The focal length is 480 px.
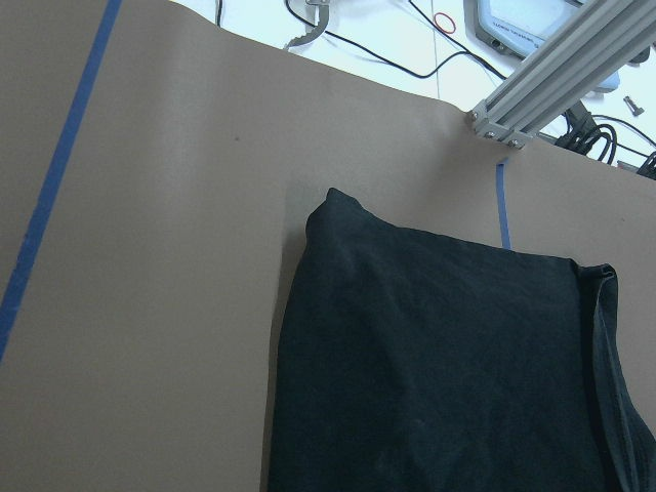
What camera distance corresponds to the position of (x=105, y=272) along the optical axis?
1.051 ft

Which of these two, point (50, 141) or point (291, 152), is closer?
point (50, 141)

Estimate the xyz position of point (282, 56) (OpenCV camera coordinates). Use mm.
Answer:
(-44, -184, 456)

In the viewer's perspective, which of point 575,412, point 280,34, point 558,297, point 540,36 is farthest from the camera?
point 540,36

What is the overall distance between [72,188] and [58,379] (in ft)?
0.43

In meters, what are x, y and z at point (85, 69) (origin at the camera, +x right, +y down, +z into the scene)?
(-0.190, -0.141, 0.372)

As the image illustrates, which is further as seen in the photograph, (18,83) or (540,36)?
(540,36)

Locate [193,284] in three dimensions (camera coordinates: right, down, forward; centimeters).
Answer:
(-9.7, 2.5, 34.1)

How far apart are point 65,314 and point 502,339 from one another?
0.35 m

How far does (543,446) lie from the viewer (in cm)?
39.8

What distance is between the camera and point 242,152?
1.309 feet

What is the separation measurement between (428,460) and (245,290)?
18.6cm

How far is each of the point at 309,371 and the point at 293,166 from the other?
0.18m

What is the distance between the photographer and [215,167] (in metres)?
0.38

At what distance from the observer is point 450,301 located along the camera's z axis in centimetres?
41.9

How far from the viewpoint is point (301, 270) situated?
0.37 m

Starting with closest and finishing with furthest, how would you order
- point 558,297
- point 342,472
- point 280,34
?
point 342,472, point 558,297, point 280,34

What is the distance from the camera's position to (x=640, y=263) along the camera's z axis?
0.55 m

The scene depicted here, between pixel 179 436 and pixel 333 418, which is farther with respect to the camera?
pixel 333 418

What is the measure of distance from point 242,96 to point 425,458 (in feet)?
1.09

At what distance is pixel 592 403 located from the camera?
432 mm

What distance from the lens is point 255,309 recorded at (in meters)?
0.35

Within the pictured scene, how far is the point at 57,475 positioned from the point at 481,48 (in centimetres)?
78.9
